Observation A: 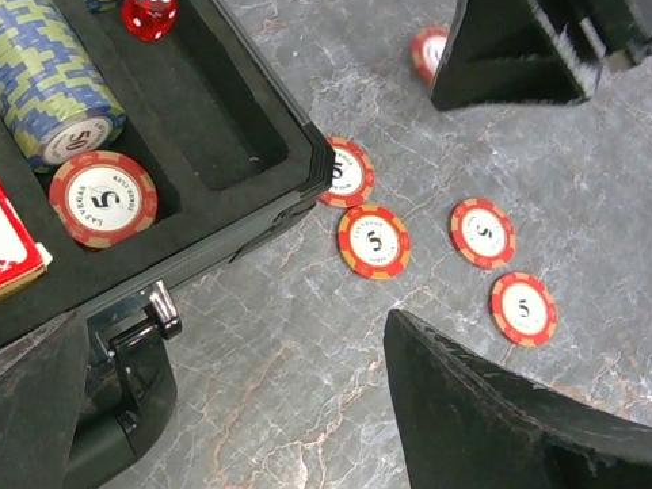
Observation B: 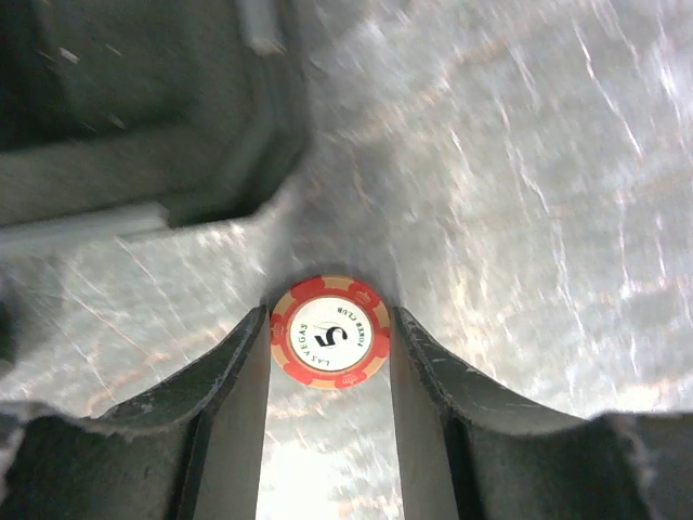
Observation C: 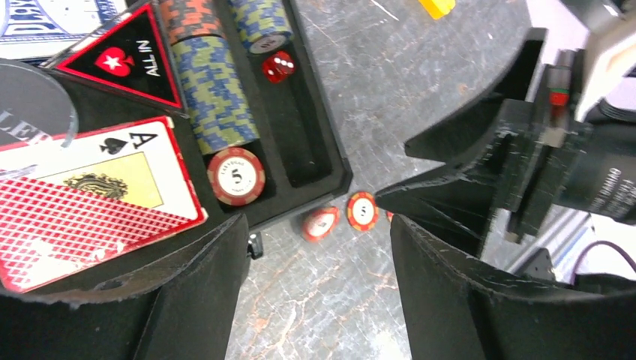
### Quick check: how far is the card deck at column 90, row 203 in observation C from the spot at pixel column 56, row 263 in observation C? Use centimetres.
3.1

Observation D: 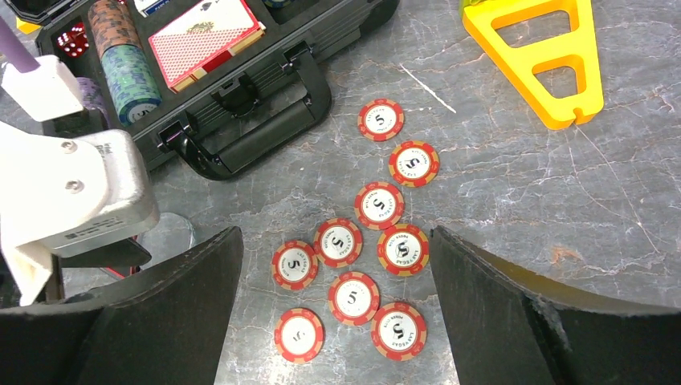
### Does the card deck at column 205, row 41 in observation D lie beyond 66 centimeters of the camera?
no

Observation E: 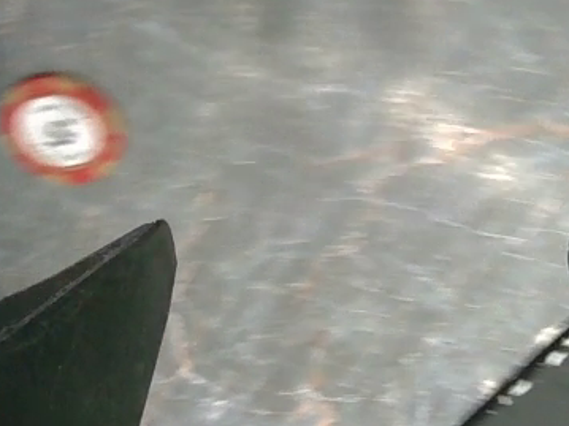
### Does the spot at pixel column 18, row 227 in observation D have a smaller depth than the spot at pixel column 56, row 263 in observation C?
yes

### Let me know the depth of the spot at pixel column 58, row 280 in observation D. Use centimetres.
15.3

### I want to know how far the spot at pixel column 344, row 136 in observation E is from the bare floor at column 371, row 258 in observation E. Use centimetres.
5.1

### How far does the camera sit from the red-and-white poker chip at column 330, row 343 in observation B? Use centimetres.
14.7

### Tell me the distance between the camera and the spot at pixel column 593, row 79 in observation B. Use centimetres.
13.1

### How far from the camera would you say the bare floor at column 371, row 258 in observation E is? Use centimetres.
25.4

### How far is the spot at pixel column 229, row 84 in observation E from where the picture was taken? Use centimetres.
22.4

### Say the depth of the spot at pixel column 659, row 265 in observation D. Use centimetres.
22.6

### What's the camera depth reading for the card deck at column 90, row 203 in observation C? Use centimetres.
16.2

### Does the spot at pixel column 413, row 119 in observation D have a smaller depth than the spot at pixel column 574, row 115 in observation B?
no

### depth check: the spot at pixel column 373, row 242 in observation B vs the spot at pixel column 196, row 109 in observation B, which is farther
spot at pixel column 373, row 242 in observation B

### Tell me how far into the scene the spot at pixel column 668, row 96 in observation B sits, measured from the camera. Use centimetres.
13.3

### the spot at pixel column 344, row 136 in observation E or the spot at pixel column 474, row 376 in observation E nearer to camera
spot at pixel column 344, row 136 in observation E

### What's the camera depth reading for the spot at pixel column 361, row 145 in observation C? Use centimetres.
34.2

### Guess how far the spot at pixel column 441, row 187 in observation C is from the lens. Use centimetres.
18.8

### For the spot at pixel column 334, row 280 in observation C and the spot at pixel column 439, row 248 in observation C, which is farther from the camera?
spot at pixel column 334, row 280 in observation C

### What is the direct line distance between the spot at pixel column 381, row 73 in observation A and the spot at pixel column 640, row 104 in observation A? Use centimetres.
19.3

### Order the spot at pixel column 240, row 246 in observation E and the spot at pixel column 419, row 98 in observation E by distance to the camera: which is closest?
spot at pixel column 419, row 98 in observation E

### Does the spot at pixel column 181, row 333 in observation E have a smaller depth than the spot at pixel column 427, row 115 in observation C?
yes

